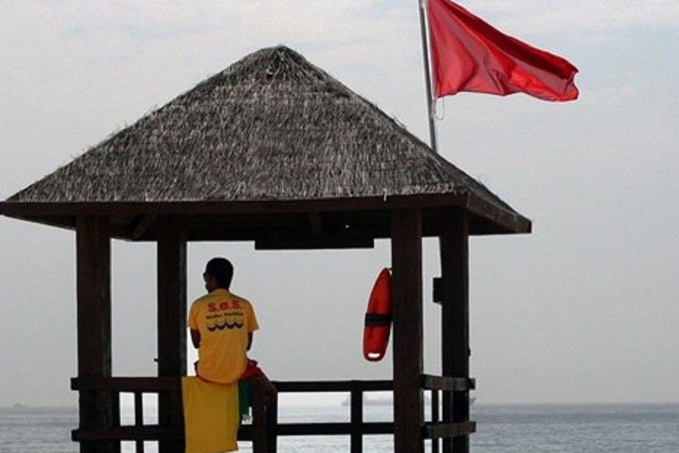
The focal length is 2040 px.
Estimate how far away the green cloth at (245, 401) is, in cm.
1475.0
